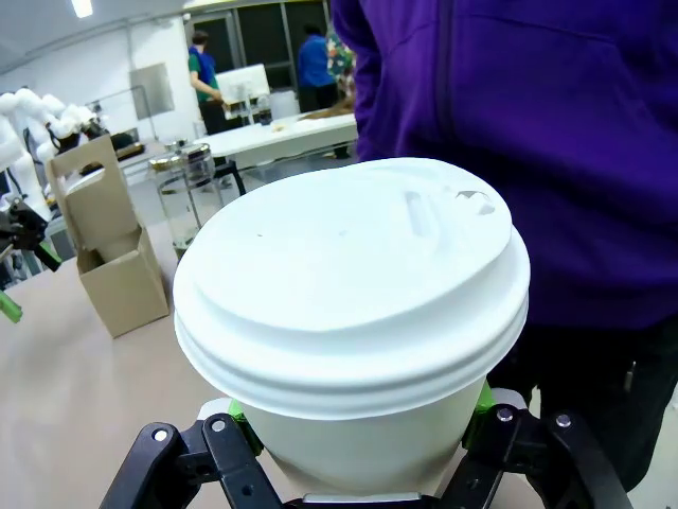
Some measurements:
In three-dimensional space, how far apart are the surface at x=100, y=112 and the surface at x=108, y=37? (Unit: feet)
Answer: 4.0 feet
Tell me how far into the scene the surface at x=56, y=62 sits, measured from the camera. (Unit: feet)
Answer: 13.5 feet
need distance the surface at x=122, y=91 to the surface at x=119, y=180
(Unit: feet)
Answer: 19.7 feet
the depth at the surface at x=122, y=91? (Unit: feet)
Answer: 16.0 feet
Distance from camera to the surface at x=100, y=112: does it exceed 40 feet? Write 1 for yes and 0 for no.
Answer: 0
